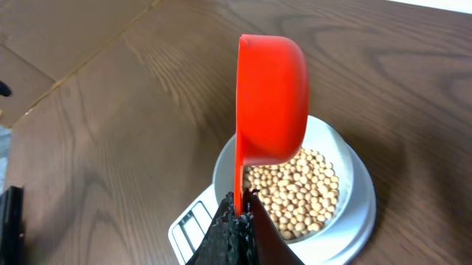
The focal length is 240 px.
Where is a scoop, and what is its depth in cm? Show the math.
Position in the image: (273, 87)
Endpoints: (236, 124), (305, 126)
Apparent span = √((305 - 236)² + (126 - 124)²) = 69 px
Physical span ≈ 2.5 cm
Depth = focal length · physical span / apparent span = 240 · 2.5 / 69 = 8.7 cm
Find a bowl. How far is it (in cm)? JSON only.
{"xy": [323, 140], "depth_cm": 21.2}
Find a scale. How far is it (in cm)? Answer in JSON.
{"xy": [335, 246], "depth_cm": 19.8}
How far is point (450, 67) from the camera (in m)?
0.272
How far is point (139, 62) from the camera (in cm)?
60.9
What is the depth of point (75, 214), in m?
0.407
